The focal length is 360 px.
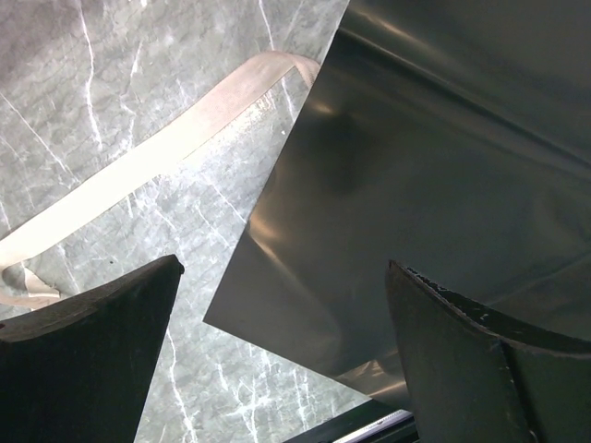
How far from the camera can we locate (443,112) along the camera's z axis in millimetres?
262

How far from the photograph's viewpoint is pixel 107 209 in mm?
281

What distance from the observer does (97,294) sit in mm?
100

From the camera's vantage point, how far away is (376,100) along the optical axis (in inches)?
10.24

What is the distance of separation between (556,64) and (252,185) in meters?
0.23

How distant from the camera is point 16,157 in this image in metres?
0.27

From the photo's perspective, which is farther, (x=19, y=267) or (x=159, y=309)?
(x=19, y=267)

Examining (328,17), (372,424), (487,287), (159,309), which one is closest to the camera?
(159,309)

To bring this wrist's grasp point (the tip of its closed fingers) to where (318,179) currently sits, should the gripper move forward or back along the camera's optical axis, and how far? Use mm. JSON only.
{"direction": "forward", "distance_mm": 126}

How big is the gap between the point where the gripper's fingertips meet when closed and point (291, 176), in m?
0.14

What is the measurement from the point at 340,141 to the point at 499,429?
22.2 cm

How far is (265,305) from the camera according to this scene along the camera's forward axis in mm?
303

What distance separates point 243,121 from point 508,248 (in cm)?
23.2

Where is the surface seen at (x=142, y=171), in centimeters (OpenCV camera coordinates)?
(-11.5, -4.0, 27.3)

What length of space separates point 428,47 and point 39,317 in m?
0.27

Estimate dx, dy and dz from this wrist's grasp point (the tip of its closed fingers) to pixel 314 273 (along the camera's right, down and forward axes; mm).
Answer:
(22, 23, 146)

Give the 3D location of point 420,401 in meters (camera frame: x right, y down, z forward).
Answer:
(0.038, 0.053, 0.108)

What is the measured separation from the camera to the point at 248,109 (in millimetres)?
262

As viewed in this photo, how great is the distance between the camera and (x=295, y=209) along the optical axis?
0.924ft

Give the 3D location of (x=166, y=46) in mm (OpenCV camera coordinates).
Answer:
(-89, -124, 251)

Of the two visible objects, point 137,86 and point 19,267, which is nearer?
point 137,86

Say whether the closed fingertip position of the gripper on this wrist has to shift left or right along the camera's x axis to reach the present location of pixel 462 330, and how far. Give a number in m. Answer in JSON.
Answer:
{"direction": "right", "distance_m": 0.044}

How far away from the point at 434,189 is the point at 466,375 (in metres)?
0.22

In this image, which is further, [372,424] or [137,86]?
[372,424]

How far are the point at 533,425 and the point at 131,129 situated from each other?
0.918ft

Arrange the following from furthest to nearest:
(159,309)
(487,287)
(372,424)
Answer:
(372,424) > (487,287) > (159,309)

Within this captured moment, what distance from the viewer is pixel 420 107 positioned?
261mm
